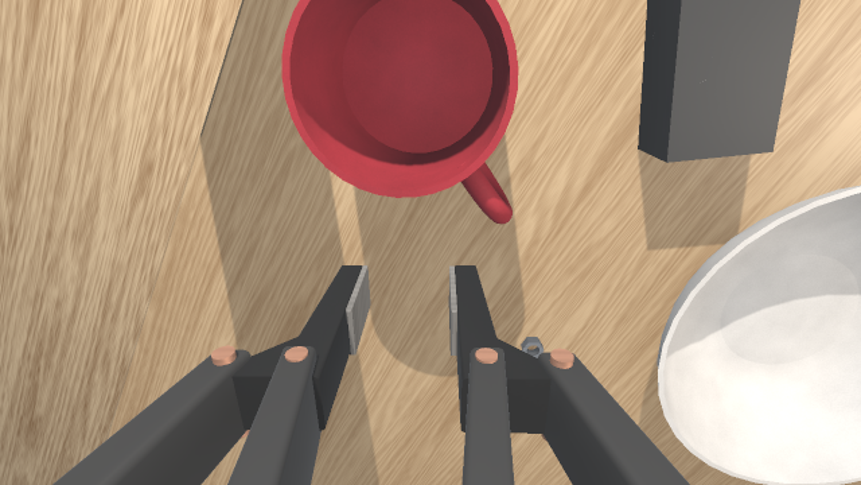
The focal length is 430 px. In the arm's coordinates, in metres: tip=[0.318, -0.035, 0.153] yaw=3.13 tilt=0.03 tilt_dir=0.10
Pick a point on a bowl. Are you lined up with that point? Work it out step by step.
Bowl: at (772, 349)
Spot straight below the gripper: (431, 180)
Offset right in the picture ≈ 0.225 m
Offset up in the picture ≈ -0.111 m
Picture right, in the arm's axes = (cos(yaw), sin(yaw)) = (cos(3.13), sin(3.13)) = (-1.000, 0.012)
Picture up, in the arm's axes = (-sin(yaw), cos(yaw)) = (-0.012, -1.000)
Move = offset right × picture right + offset up × picture up = 0.225 × (-1.000, 0.012) + (-0.111) × (-0.012, -1.000) = (-0.224, 0.114) m
Goal = tip + move = (0.318, -0.035) + (-0.224, 0.114) = (0.094, 0.079) m
Length of the move = √((-0.224)² + 0.114²) = 0.251 m
Lined up (within 0.02 m)? 0.251 ≥ 0.02, so no
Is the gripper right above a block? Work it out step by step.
Block: at (713, 77)
Spot straight below the gripper: (431, 180)
Offset right in the picture ≈ 0.129 m
Offset up in the picture ≈ 0.058 m
Picture right, in the arm's axes = (cos(yaw), sin(yaw)) = (cos(3.13), sin(3.13)) = (-1.000, 0.012)
Picture up, in the arm's axes = (-sin(yaw), cos(yaw)) = (-0.012, -1.000)
Move = offset right × picture right + offset up × picture up = 0.129 × (-1.000, 0.012) + 0.058 × (-0.012, -1.000) = (-0.130, -0.056) m
Goal = tip + move = (0.318, -0.035) + (-0.130, -0.056) = (0.188, -0.091) m
Length of the move = √((-0.130)² + (-0.056)²) = 0.142 m
Lined up (within 0.02 m)? 0.142 ≥ 0.02, so no
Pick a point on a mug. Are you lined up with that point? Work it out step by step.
Mug: at (404, 93)
Spot straight below the gripper: (431, 180)
Offset right in the picture ≈ -0.015 m
Offset up in the picture ≈ 0.050 m
Picture right, in the arm's axes = (cos(yaw), sin(yaw)) = (cos(3.13), sin(3.13)) = (-1.000, 0.012)
Picture up, in the arm's axes = (-sin(yaw), cos(yaw)) = (-0.012, -1.000)
Move = offset right × picture right + offset up × picture up = -0.015 × (-1.000, 0.012) + 0.050 × (-0.012, -1.000) = (0.014, -0.050) m
Goal = tip + move = (0.318, -0.035) + (0.014, -0.050) = (0.332, -0.085) m
Length of the move = √(0.014² + (-0.050)²) = 0.052 m
Lined up (within 0.02 m)? 0.052 ≥ 0.02, so no
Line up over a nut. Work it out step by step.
Nut: at (530, 342)
Spot straight below the gripper: (431, 180)
Offset right in the picture ≈ 0.066 m
Offset up in the picture ≈ -0.109 m
Picture right, in the arm's axes = (cos(yaw), sin(yaw)) = (cos(3.13), sin(3.13)) = (-1.000, 0.012)
Picture up, in the arm's axes = (-sin(yaw), cos(yaw)) = (-0.012, -1.000)
Move = offset right × picture right + offset up × picture up = 0.066 × (-1.000, 0.012) + (-0.109) × (-0.012, -1.000) = (-0.065, 0.110) m
Goal = tip + move = (0.318, -0.035) + (-0.065, 0.110) = (0.253, 0.075) m
Length of the move = √((-0.065)² + 0.110²) = 0.128 m
Already lined up (within 0.02 m)? 0.128 ≥ 0.02, so no
